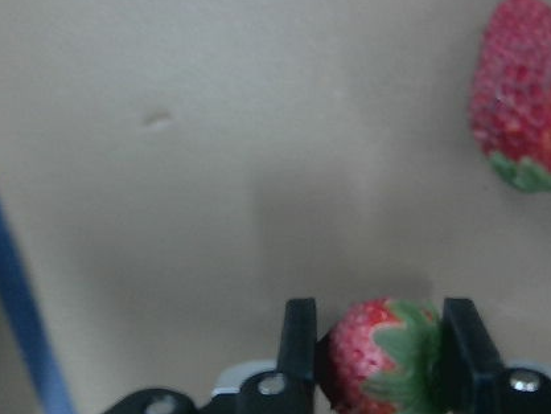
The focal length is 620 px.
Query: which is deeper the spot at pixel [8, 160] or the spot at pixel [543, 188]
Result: The spot at pixel [8, 160]
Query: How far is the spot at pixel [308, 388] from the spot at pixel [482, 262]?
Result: About 5.7cm
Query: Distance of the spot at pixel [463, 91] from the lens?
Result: About 13.4cm
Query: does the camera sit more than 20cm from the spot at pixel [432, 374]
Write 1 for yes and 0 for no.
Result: 0
